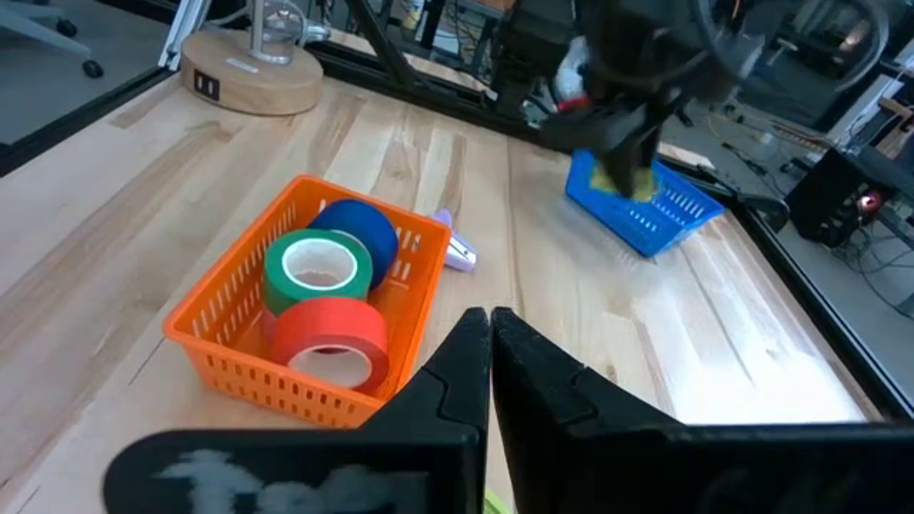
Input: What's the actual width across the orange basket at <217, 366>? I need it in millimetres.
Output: I'd put it at 112 mm.
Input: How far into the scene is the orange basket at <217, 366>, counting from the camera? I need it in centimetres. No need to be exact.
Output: About 21 cm from the camera.
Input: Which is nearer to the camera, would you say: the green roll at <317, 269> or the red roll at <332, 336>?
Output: the red roll
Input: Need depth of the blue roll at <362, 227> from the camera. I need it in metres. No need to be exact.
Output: Roughly 0.30 m from the viewpoint.
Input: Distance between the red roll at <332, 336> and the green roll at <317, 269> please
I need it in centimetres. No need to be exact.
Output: I get 6 cm.
